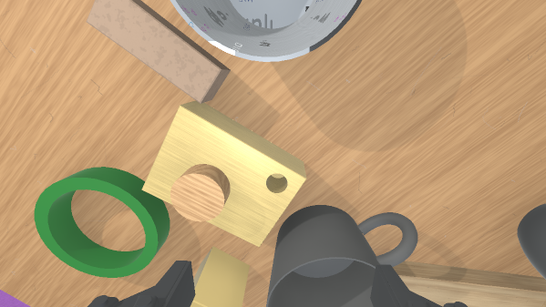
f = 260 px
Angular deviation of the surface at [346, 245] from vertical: 3°
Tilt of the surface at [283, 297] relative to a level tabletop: 86°
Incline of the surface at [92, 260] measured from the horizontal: 90°
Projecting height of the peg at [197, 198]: 0.7 inches
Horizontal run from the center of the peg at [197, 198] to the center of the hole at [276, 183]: 2.0 inches
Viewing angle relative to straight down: 17°
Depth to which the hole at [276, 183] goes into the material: 1.1 inches
